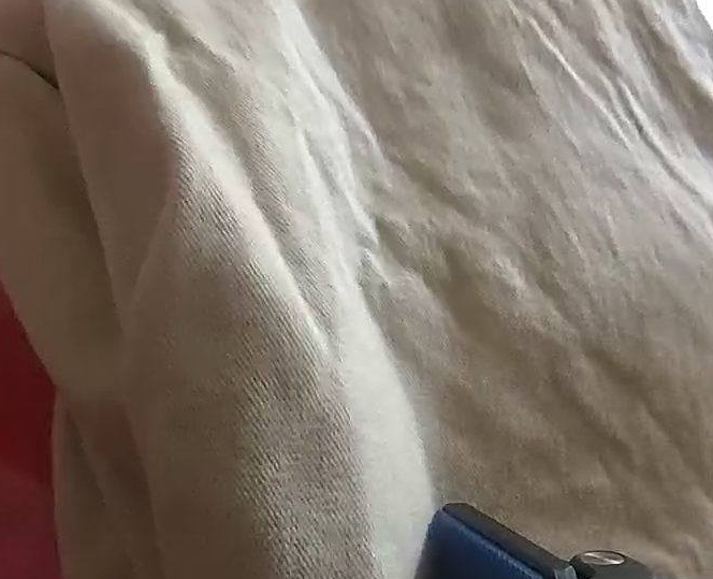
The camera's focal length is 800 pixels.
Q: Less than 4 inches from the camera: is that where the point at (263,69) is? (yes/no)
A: no
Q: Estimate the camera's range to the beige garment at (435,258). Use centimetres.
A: 16.5
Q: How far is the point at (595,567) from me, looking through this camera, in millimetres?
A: 100
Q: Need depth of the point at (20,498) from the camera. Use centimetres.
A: 15.0
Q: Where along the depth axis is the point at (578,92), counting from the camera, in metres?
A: 0.211
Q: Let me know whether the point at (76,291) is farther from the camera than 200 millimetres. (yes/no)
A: no
